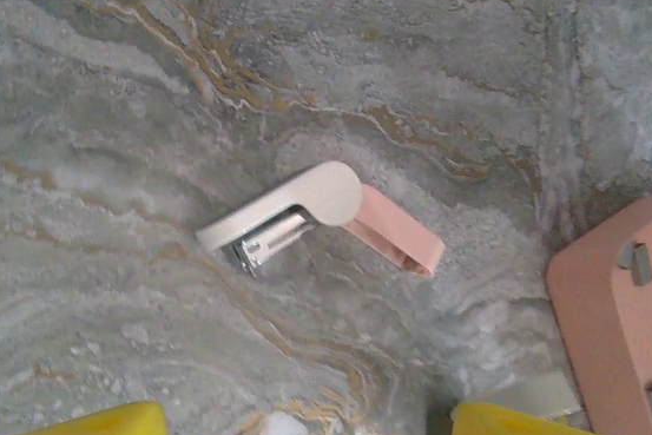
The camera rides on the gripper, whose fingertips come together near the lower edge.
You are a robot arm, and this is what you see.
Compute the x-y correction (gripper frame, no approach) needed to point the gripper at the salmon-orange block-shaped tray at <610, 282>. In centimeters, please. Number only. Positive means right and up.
[+15.0, -4.0]
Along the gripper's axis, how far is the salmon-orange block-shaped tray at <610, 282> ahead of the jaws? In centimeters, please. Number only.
13.3
